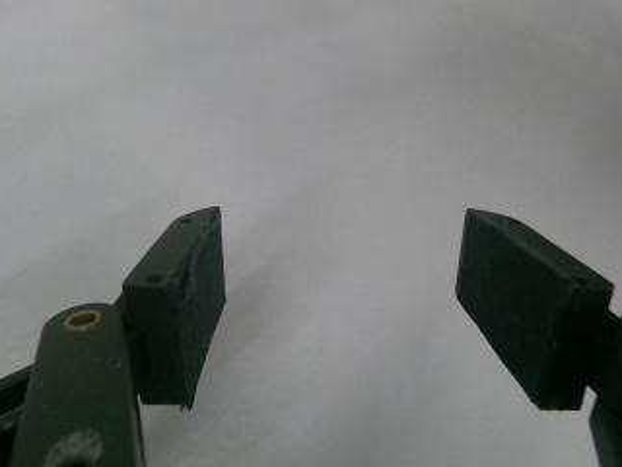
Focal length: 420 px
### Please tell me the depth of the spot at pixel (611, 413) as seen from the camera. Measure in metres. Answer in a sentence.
Looking through the camera, the spot at pixel (611, 413) is about 0.066 m away.

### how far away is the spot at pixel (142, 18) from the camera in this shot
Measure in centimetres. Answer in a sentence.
The spot at pixel (142, 18) is at a depth of 17.3 cm.

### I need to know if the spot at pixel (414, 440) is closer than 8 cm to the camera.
no

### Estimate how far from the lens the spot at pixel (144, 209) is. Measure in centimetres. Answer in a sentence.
In this image, the depth of the spot at pixel (144, 209) is roughly 14.2 cm.

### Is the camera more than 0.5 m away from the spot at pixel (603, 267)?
no

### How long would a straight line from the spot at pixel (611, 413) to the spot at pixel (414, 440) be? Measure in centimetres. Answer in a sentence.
The distance separating the spot at pixel (611, 413) and the spot at pixel (414, 440) is roughly 8.6 cm.

